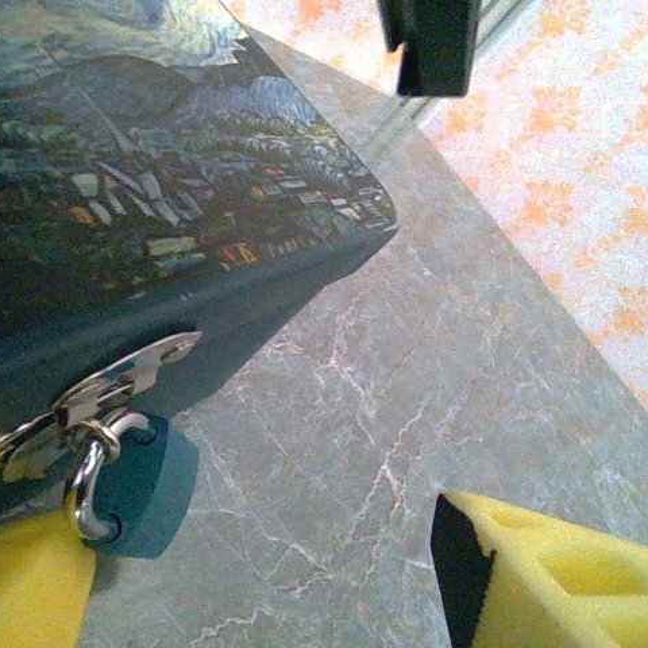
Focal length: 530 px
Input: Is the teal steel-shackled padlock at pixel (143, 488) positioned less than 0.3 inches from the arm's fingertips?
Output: no
